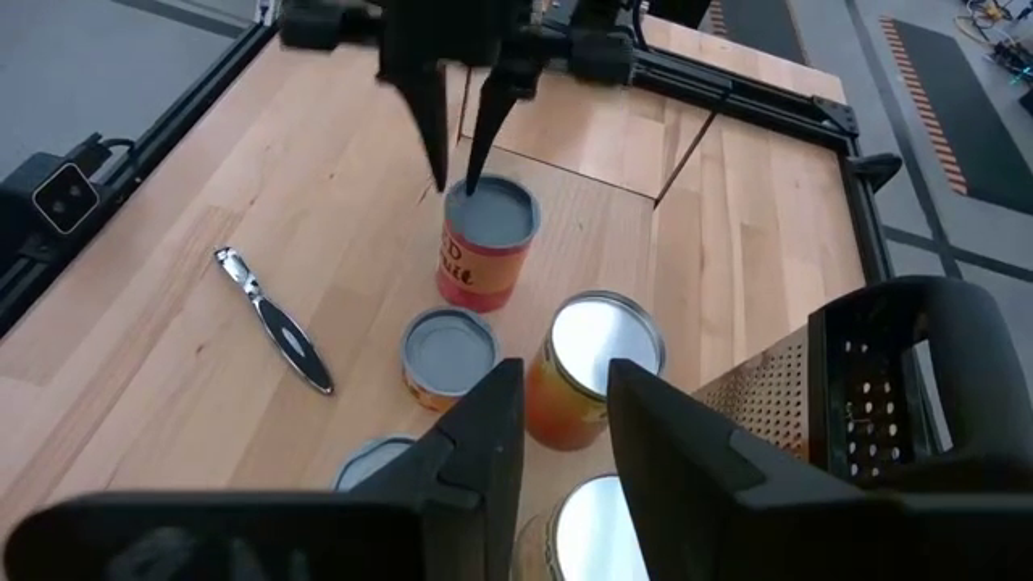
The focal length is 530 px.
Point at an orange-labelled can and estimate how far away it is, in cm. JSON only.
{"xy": [604, 330], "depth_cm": 30.0}
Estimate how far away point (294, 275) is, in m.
0.437
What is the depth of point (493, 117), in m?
0.291
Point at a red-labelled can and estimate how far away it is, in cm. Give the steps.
Pixel: (493, 217)
Edge pixels: (443, 238), (528, 248)
Apparent span = sqrt((528 - 443)^2 + (248 - 238)^2) = 86 px
Real span: about 5.7 cm
Distance from the camera = focal length * real span / apparent span = 530 * 5.7 / 86 = 35.1 cm
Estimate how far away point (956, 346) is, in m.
0.217
